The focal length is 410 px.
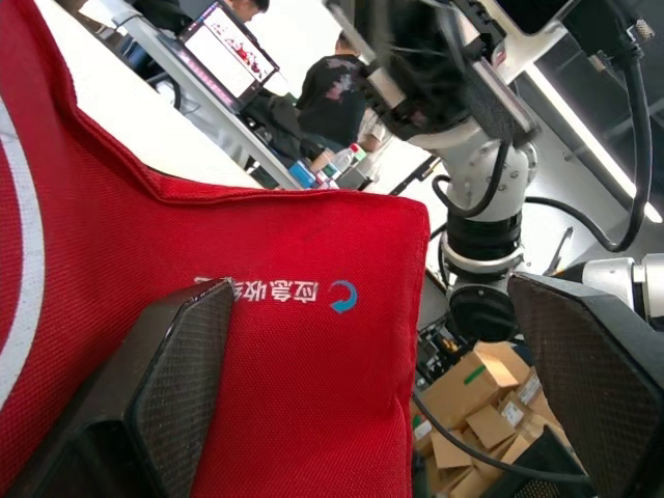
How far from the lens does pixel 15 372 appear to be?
0.064 meters

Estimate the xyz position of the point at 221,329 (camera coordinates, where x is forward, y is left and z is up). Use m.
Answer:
(0.086, 0.024, -0.016)

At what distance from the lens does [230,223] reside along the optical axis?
0.122 meters

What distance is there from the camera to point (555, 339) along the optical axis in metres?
0.081

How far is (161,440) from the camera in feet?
0.203

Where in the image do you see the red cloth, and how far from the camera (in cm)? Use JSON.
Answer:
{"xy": [259, 312], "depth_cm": 10.6}

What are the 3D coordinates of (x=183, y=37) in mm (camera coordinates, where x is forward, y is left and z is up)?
(1038, 393, 556)

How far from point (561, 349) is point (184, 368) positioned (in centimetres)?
7.1

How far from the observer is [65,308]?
2.92 inches

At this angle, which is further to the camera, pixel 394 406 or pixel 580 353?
pixel 394 406

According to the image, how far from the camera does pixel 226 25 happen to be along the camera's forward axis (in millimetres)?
1055

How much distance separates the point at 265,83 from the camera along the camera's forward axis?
1096mm

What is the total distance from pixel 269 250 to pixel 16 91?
0.222 feet

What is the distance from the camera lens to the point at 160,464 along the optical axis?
6.2 centimetres

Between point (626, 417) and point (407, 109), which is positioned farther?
point (407, 109)

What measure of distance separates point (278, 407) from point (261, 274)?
36mm

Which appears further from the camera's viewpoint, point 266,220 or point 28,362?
point 266,220

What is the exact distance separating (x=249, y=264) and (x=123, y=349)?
0.176 feet
